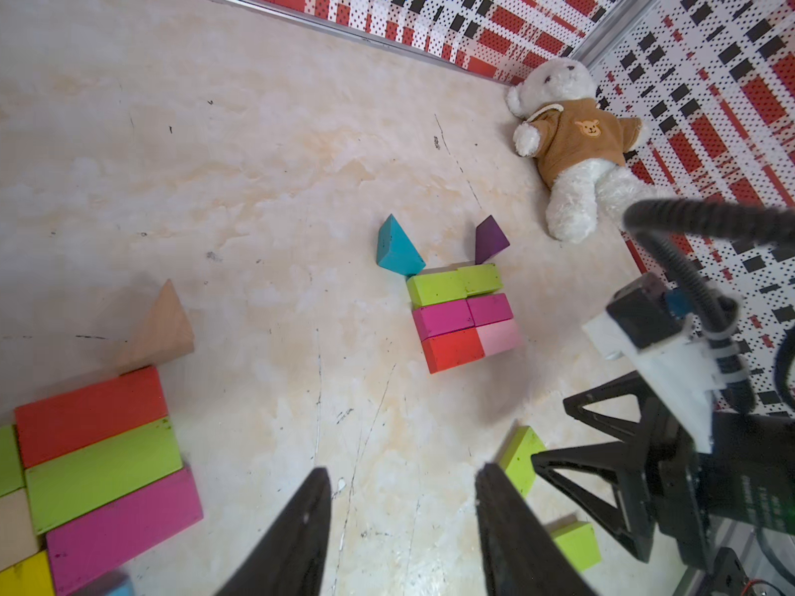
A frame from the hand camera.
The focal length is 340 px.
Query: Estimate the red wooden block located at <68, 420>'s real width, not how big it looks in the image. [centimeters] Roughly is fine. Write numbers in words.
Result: Three centimetres.
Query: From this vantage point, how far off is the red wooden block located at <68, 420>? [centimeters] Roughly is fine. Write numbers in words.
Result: Eighteen centimetres.
